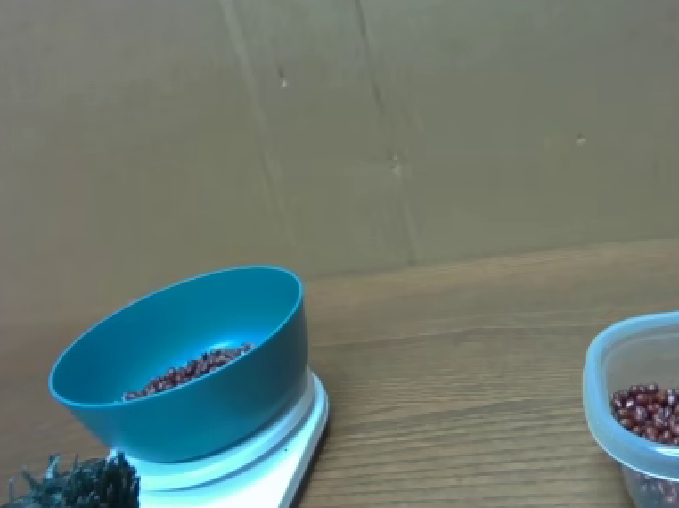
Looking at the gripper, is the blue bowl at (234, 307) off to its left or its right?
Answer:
Pretty sure it's left.
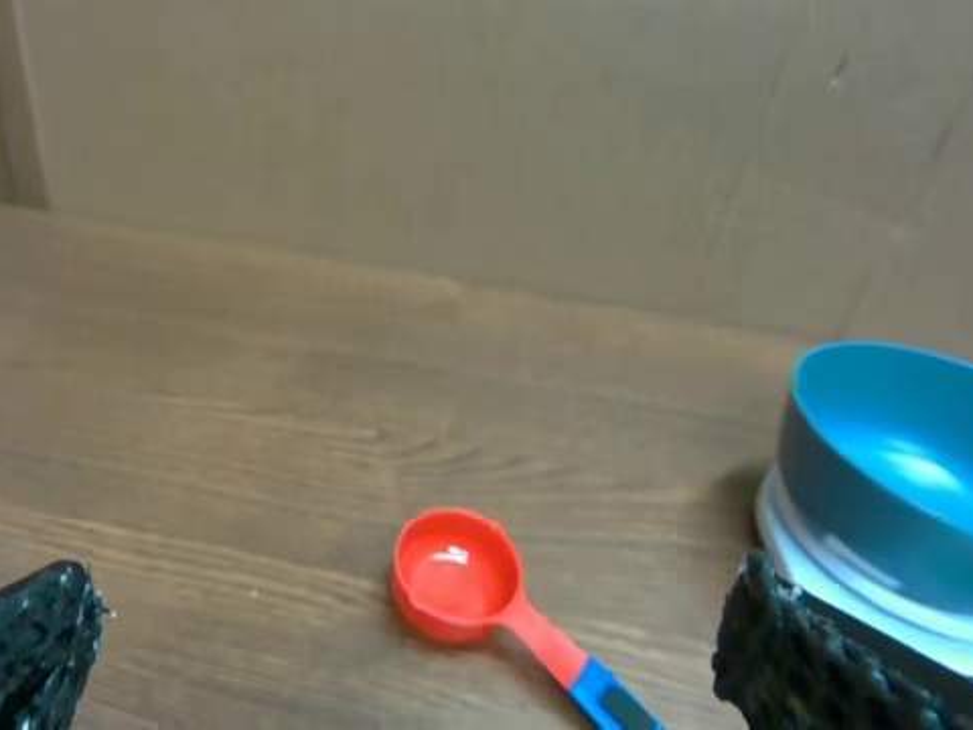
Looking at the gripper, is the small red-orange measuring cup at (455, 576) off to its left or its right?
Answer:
Pretty sure it's right.
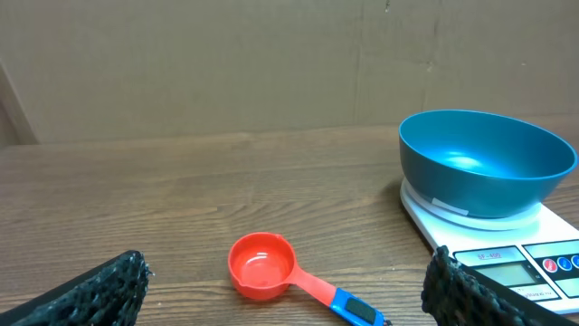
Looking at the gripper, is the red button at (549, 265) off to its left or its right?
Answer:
Pretty sure it's right.
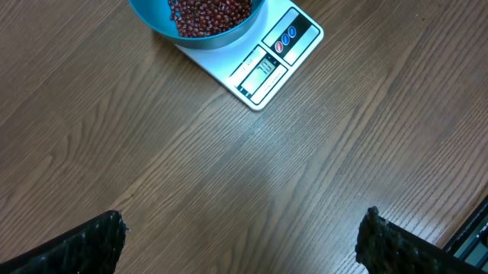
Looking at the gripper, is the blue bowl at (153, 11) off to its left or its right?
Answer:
Pretty sure it's left.
